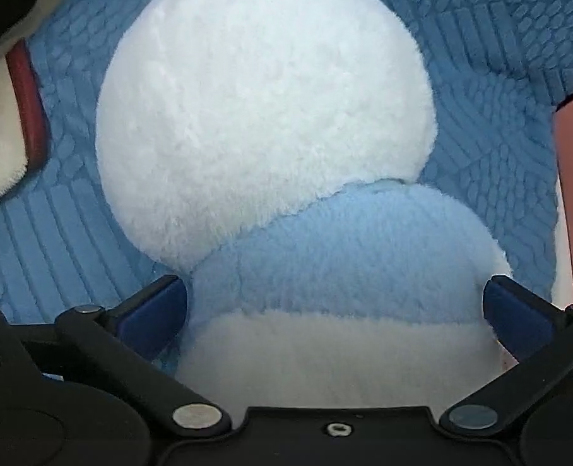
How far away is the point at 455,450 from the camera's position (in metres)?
0.05

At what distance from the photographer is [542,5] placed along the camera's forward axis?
0.906 ft

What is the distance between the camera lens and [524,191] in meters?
0.30

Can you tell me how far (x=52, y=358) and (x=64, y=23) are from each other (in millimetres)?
209

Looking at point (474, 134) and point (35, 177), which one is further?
point (474, 134)

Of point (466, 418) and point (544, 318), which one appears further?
point (544, 318)

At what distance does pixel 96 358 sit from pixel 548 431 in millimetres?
75

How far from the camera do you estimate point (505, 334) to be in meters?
0.11

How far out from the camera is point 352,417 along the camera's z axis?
0.214ft

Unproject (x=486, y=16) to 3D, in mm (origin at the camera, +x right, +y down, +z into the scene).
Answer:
(145, -157, 297)

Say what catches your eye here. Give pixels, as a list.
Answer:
- duck plush [264, 120]

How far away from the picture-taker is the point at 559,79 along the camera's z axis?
1.002 feet

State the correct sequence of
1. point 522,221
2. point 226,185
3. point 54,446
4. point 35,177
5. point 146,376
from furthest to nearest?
1. point 522,221
2. point 35,177
3. point 226,185
4. point 146,376
5. point 54,446

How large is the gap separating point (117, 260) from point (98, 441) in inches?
6.23

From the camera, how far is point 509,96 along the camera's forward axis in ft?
1.05

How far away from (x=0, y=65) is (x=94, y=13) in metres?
0.06

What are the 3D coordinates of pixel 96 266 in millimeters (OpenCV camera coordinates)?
(-86, 17, 202)

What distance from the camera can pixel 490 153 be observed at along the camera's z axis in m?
0.30
